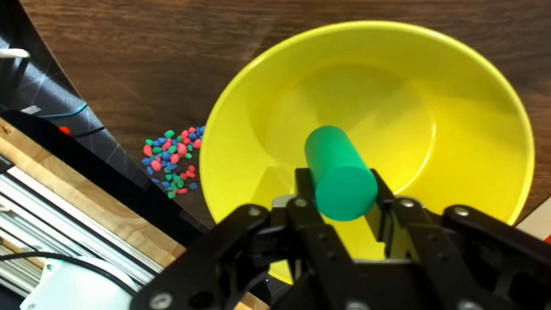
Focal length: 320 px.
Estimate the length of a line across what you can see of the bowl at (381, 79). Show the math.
True size ≈ 15.5 cm
Opposite edges: (208, 121), (529, 123)
Apparent size = √((529 - 208)² + (123 - 121)²) = 321 px
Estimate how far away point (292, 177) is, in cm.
24.9
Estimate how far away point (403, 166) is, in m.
0.23
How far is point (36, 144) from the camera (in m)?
0.47
